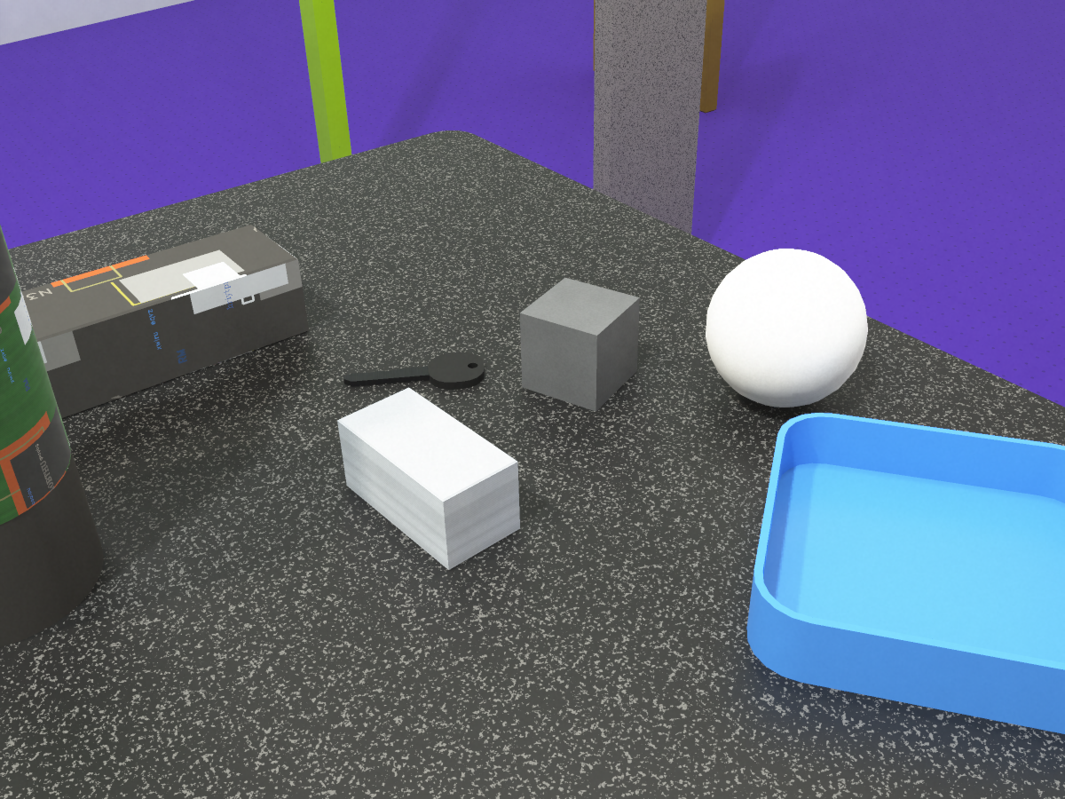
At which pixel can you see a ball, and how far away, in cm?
(786, 328), 36.4 cm

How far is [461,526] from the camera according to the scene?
32.5cm

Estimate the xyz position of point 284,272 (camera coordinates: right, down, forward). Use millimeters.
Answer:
(-99, -50, 434)

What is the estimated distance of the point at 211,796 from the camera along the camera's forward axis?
0.871 ft

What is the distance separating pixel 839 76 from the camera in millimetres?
2658

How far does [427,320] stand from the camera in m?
0.46

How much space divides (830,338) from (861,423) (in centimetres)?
3.1

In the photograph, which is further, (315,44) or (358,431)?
(315,44)

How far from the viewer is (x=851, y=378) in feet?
1.36

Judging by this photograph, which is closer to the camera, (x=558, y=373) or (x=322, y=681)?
(x=322, y=681)

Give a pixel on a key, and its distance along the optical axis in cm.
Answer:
(437, 372), 41.9 cm

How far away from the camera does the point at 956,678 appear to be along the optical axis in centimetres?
27.6

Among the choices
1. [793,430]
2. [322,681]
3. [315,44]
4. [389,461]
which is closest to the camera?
[322,681]

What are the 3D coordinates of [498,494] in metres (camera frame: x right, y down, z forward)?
(-0.010, 0.029, 0.331)

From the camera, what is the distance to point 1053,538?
333 mm

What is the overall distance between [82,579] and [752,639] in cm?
19.5

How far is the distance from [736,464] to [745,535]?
3.7cm

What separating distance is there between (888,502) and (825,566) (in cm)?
4.0

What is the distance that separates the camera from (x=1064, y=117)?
238.9 centimetres
